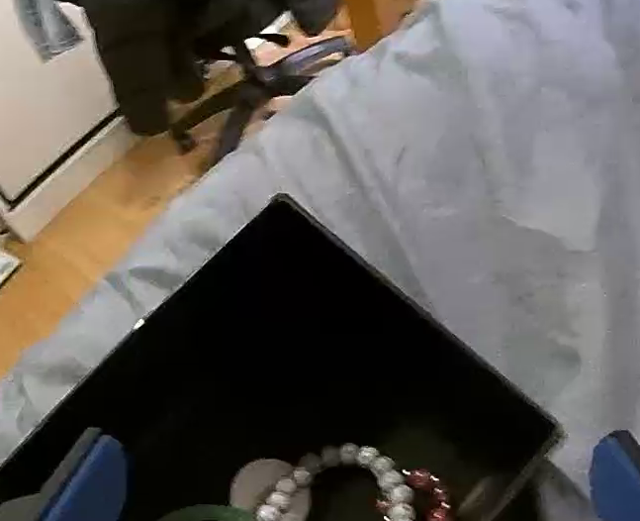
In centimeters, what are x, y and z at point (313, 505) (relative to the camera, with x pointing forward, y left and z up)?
(21.6, 0.3, -9.1)

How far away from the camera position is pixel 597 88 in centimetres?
26.1

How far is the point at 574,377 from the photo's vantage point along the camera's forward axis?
0.669 ft

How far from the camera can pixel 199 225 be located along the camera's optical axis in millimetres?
278

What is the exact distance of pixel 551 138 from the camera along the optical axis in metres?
0.254

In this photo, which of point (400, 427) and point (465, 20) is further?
point (465, 20)

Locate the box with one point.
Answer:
(124, 430)

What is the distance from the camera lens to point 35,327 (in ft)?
4.827

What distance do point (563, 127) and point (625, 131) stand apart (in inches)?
1.17

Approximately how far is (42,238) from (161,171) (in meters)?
0.457

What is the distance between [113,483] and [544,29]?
10.99 inches

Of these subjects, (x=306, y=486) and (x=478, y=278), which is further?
(x=478, y=278)

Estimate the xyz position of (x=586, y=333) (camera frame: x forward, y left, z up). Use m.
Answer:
(0.210, -0.098, -0.027)

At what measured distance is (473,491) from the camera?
0.204m

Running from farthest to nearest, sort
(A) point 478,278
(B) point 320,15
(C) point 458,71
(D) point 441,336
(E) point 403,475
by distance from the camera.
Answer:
(B) point 320,15 > (C) point 458,71 > (A) point 478,278 > (E) point 403,475 > (D) point 441,336

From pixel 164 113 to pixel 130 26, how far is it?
9.89 inches

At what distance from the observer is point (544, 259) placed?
0.231 meters

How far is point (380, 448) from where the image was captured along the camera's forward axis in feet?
0.722
